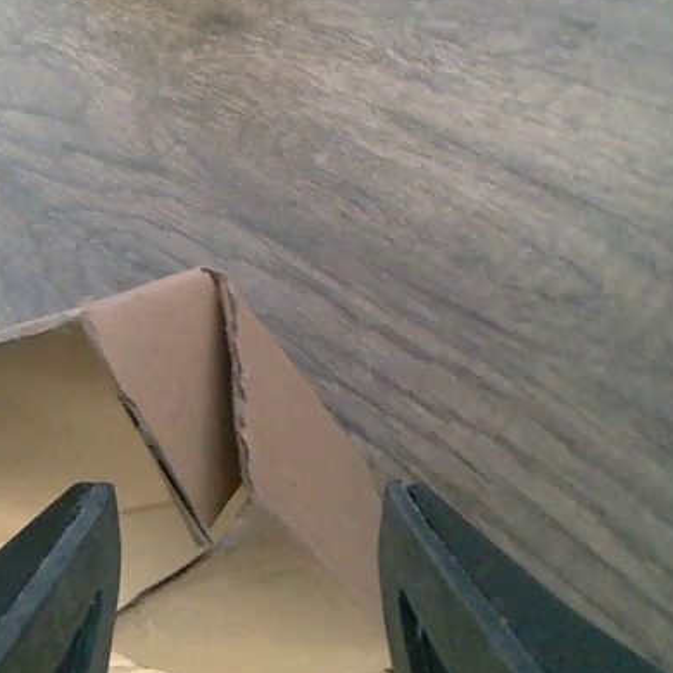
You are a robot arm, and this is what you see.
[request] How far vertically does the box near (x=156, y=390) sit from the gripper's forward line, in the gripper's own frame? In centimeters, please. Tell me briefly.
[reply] A correction of 0.9 centimeters up.
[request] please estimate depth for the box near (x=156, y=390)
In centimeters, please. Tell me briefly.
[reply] Maybe 10.9 centimeters.
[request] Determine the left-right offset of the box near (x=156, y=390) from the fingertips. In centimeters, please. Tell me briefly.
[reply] 1.5 centimeters left or so.
